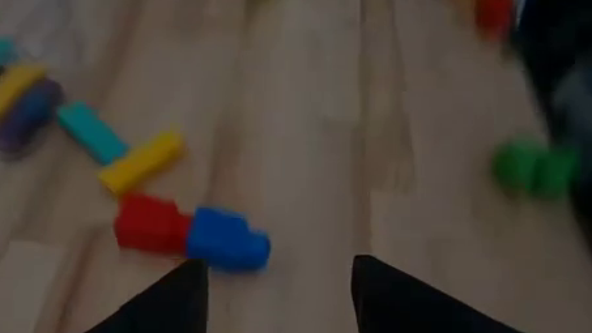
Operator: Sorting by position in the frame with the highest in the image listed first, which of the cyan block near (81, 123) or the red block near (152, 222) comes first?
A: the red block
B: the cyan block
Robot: B
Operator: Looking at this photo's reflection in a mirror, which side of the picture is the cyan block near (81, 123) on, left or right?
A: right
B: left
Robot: A
